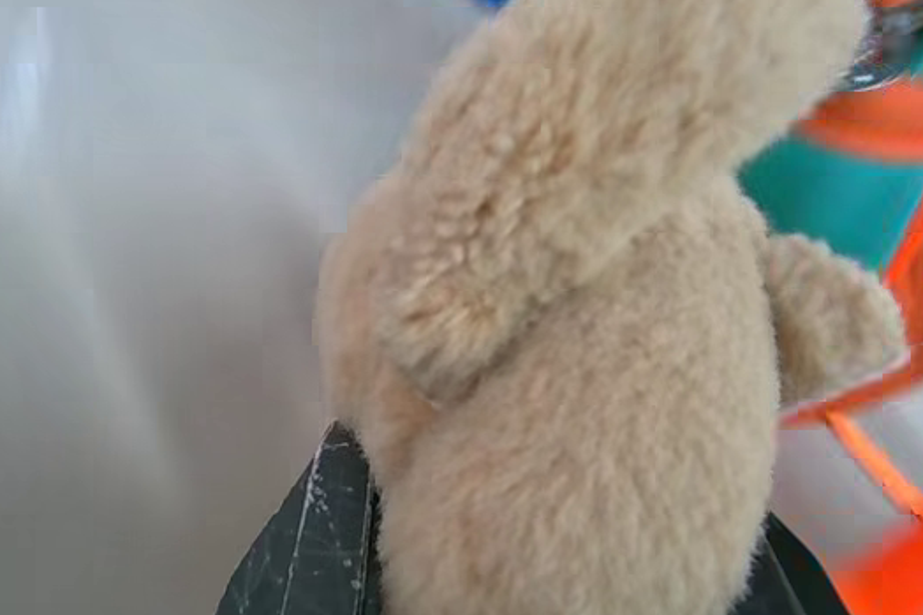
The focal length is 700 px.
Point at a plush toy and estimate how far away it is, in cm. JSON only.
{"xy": [573, 429], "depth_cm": 5.9}
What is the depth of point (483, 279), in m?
0.063
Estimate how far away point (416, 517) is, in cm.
6.4
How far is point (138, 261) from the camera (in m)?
0.173
